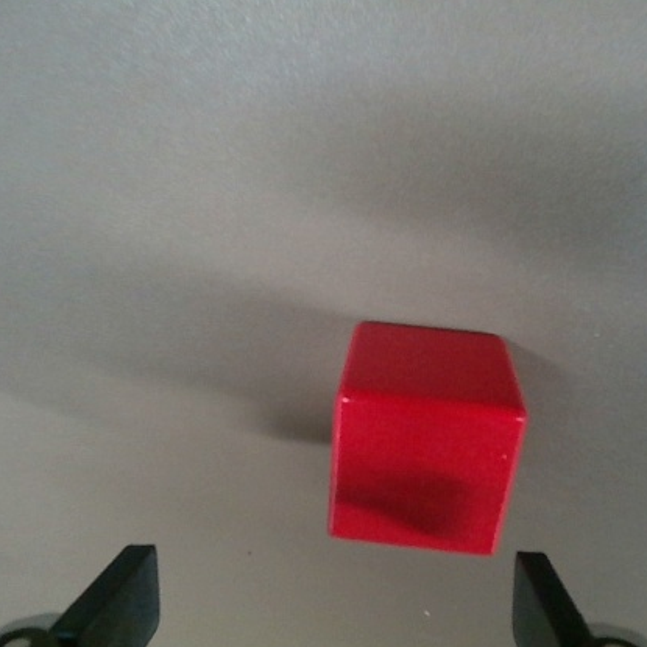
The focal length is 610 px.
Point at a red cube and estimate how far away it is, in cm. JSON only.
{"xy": [427, 437], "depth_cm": 16.5}
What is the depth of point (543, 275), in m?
0.191
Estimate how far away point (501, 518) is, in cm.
17.4
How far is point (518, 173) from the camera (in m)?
0.179
